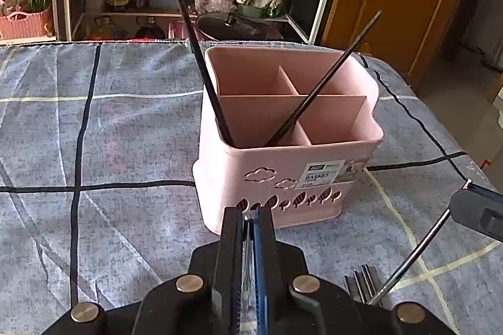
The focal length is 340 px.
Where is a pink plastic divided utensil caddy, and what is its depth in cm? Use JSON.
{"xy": [303, 177], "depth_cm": 28.1}
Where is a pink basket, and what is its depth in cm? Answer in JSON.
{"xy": [20, 23], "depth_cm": 98.6}
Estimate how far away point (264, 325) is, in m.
0.071
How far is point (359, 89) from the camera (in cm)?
31.1
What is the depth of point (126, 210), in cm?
29.7
